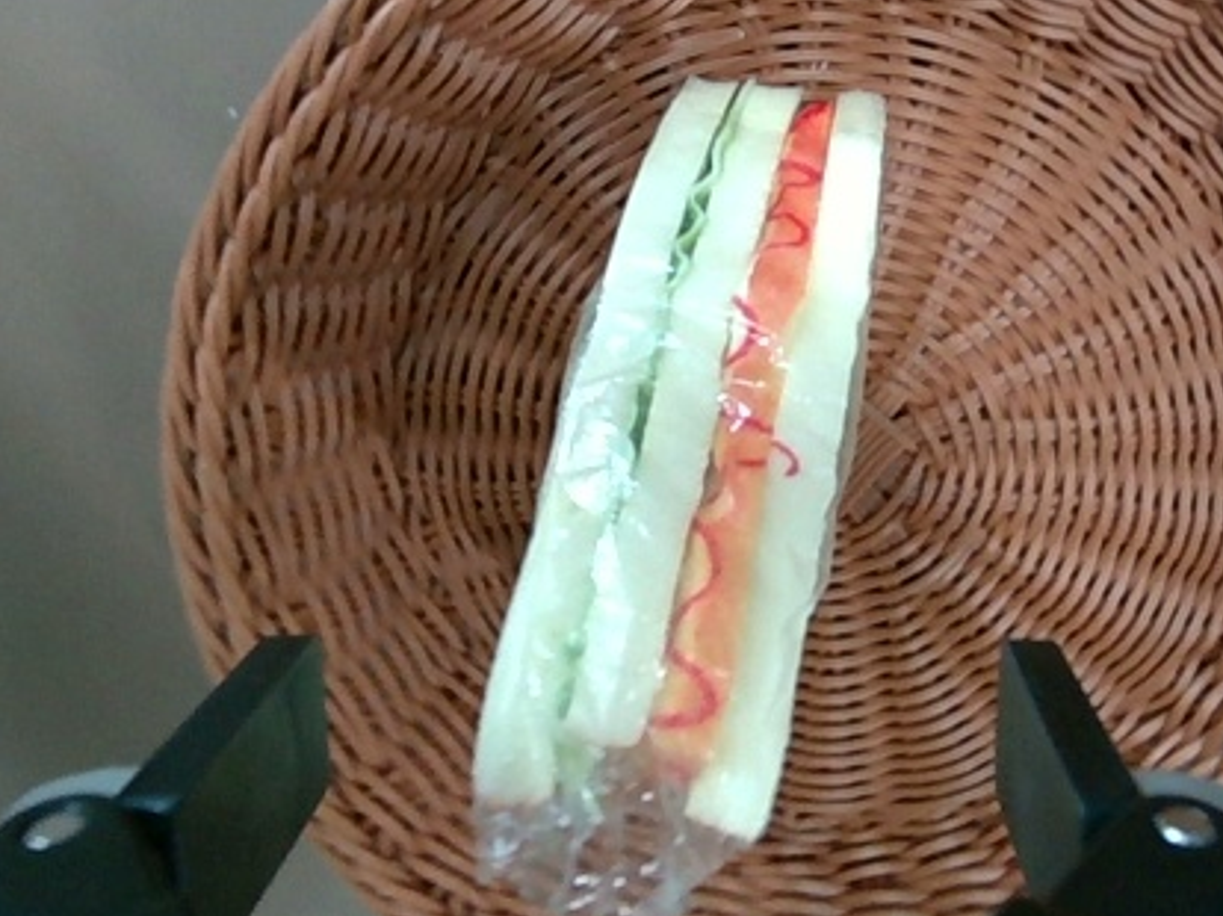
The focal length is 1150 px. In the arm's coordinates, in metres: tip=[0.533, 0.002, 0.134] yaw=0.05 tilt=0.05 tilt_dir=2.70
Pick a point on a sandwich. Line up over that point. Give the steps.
Sandwich: pixel (704, 486)
Where the gripper would land: (685, 594)
Error right in the picture ≈ 0.002 m
Error up in the picture ≈ 0.014 m
Picture right, in the arm's axes = (cos(yaw), sin(yaw)) = (cos(0.05), sin(0.05)) = (0.999, 0.050)
Picture up, in the arm's axes = (-sin(yaw), cos(yaw)) = (-0.050, 0.999)
Move = error right * picture right + error up * picture up = 0.002 * (0.999, 0.050) + 0.014 * (-0.050, 0.999) = (0.001, 0.014) m
Target = tip + move = (0.533, 0.002) + (0.001, 0.014) = (0.534, 0.016) m
Distance to move = sqrt(0.001^2 + 0.014^2) = 0.014 m
Lined up already (within 0.02 m)? 0.014 < 0.02, so yes
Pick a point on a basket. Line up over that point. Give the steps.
Basket: pixel (1194, 305)
Where the gripper would land: (685, 594)
Error right in the picture ≈ 0.113 m
Error up in the picture ≈ 0.031 m
Picture right, in the arm's axes = (cos(yaw), sin(yaw)) = (cos(0.05), sin(0.05)) = (0.999, 0.050)
Picture up, in the arm's axes = (-sin(yaw), cos(yaw)) = (-0.050, 0.999)
Move = error right * picture right + error up * picture up = 0.113 * (0.999, 0.050) + 0.031 * (-0.050, 0.999) = (0.111, 0.037) m
Target = tip + move = (0.533, 0.002) + (0.111, 0.037) = (0.644, 0.039) m
Distance to move = sqrt(0.111^2 + 0.037^2) = 0.117 m
Lined up already (within 0.02 m)? 0.117 >= 0.02, so no
